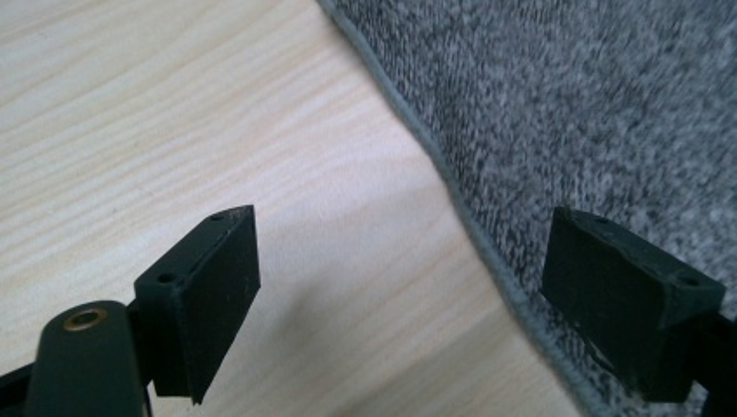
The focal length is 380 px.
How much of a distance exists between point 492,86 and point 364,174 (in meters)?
0.060

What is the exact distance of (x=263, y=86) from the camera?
149 millimetres

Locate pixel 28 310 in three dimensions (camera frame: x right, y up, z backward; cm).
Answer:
(-10.8, -3.2, -11.9)

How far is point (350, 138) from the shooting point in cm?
13.7

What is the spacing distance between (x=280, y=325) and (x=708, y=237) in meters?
0.131

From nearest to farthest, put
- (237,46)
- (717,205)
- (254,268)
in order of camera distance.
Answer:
(254,268)
(717,205)
(237,46)

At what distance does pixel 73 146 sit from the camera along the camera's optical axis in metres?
0.143

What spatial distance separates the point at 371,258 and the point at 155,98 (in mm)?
109

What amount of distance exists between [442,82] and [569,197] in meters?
0.061

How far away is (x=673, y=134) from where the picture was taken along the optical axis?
0.416 ft

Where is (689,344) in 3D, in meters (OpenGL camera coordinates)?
(0.055, -0.023, -0.064)

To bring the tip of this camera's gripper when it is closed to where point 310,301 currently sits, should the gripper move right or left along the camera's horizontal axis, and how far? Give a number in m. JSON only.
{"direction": "left", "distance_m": 0.027}

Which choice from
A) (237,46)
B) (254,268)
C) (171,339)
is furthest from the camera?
(237,46)

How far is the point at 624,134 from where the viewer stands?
0.424ft

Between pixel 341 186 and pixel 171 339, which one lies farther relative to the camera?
pixel 341 186

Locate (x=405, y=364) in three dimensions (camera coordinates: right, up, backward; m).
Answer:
(0.011, -0.044, -0.107)

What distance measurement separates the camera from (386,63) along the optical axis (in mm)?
147

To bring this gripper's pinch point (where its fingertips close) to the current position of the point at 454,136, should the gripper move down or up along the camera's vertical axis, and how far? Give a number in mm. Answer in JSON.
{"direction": "up", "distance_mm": 33}

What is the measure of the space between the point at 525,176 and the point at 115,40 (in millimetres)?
179

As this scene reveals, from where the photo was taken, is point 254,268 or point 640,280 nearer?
point 640,280

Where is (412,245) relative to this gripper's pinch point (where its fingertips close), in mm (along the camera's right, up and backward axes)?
(4, -4, -7)

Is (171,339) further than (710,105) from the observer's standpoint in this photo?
No

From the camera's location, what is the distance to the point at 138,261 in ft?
0.405

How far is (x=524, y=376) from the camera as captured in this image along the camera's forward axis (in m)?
0.104

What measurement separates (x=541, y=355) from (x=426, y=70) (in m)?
0.106

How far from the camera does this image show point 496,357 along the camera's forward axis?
106 mm

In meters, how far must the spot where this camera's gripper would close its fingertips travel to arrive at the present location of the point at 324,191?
0.032
